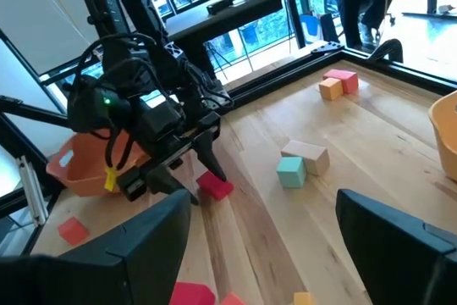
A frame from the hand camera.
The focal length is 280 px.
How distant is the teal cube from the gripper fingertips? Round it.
26 centimeters

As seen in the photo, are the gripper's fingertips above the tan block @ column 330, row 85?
no

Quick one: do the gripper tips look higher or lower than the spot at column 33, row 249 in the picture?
higher

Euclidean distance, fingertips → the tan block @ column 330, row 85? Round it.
45 centimeters

